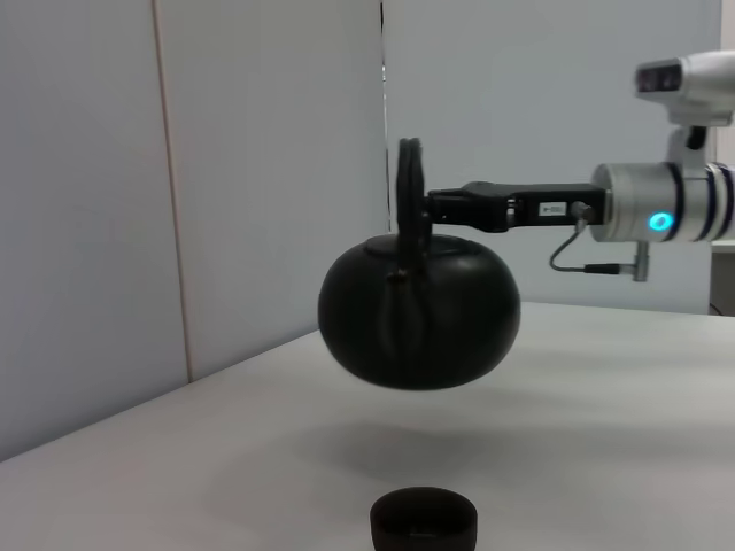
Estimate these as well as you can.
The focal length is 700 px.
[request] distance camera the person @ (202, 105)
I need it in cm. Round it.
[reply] I don't see any person in this image.
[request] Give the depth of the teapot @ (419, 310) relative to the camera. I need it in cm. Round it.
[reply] 39 cm.
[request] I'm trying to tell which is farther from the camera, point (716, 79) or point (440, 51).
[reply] Point (440, 51).
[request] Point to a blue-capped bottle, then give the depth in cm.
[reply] I can't see the blue-capped bottle here.
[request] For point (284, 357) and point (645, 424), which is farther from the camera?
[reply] Point (284, 357).
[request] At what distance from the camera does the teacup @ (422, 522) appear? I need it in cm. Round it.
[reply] 35 cm.
